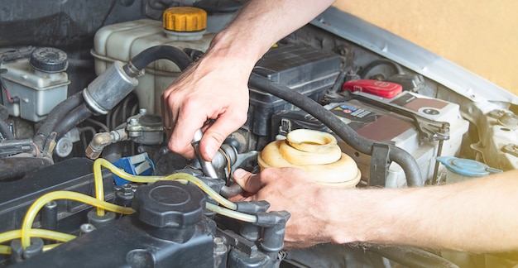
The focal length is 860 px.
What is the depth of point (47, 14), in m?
1.321
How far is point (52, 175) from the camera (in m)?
0.905
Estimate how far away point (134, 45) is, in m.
1.344
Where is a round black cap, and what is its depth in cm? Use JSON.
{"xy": [169, 204], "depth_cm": 79.7}
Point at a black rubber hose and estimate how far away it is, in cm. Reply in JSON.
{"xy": [339, 126], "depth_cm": 113.8}
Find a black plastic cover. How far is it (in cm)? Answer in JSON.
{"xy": [293, 76], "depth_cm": 128.6}
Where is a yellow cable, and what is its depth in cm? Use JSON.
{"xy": [153, 179], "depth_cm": 90.0}
